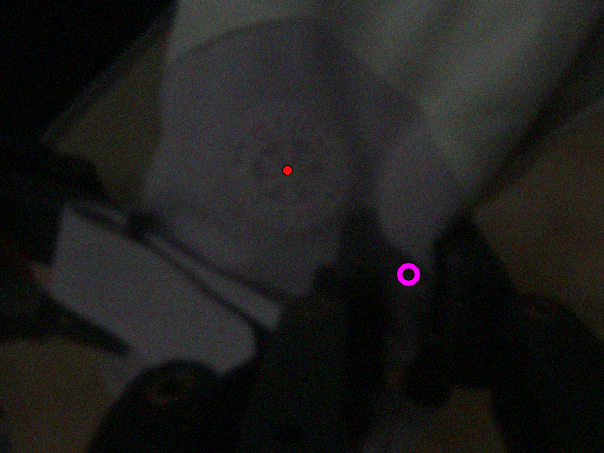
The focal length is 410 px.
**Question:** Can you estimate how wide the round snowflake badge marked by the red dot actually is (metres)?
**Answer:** Approximately 0.027 metres.

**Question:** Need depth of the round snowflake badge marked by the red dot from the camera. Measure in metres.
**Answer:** It's 0.091 metres away.

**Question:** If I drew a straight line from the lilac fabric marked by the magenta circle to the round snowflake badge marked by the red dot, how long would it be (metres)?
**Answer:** The distance is about 0.036 metres.

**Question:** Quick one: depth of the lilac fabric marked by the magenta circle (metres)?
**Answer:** Approximately 0.095 metres.

